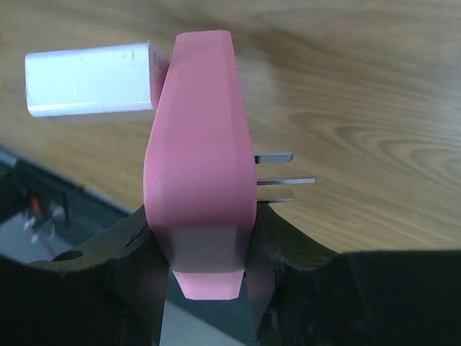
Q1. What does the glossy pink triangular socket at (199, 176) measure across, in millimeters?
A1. 32 millimeters

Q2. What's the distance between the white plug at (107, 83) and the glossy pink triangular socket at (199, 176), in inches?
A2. 2.6 inches

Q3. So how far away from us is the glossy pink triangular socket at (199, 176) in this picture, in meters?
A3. 0.093 meters

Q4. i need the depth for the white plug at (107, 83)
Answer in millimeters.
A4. 132 millimeters

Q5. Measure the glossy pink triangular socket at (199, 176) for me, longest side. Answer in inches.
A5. 5.5 inches

